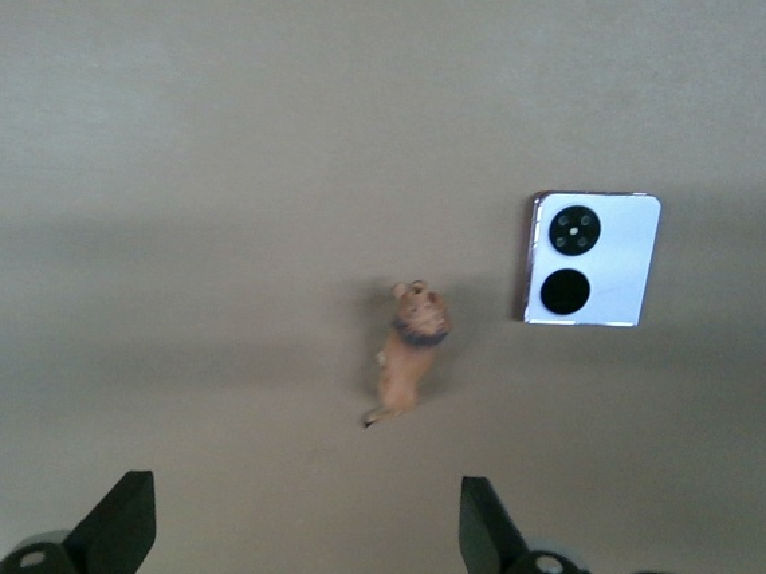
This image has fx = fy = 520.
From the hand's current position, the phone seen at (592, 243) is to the right.
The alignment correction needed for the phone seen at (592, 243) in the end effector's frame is 167 millimeters right and 90 millimeters up.
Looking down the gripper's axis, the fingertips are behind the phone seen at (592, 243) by 168 millimeters.
